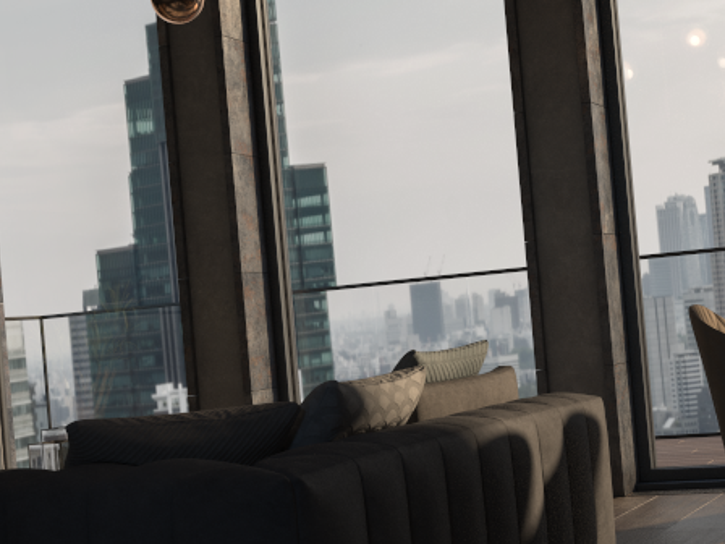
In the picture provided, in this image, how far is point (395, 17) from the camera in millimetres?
7257

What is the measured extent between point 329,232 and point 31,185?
1.90 meters

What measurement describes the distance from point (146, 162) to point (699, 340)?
15.6 feet

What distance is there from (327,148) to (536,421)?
3.72 metres

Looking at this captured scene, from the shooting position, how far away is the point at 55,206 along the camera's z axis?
8.22m

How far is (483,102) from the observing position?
23.1 feet

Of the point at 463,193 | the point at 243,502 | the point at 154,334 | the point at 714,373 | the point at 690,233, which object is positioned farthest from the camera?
the point at 154,334

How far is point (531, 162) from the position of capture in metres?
6.63

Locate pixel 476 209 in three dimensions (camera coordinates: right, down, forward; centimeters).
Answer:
(56, -31, 705)

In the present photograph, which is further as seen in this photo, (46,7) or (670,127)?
(46,7)

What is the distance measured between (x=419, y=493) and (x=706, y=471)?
361 cm

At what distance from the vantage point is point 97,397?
319 inches

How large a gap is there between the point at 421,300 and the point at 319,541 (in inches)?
175

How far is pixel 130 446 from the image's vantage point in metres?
3.18

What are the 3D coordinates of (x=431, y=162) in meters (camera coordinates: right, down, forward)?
(0.35, -0.54, 7.16)

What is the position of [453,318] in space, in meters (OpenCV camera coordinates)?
(0.46, 0.23, 7.10)

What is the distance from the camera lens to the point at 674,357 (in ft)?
21.6

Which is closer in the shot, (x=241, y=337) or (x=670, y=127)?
(x=670, y=127)

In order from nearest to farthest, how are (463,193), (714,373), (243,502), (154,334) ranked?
(243,502)
(714,373)
(463,193)
(154,334)

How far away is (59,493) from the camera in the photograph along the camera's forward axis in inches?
118

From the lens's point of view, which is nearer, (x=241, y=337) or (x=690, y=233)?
(x=690, y=233)

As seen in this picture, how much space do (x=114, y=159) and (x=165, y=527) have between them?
17.6 ft

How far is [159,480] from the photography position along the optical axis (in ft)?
9.54
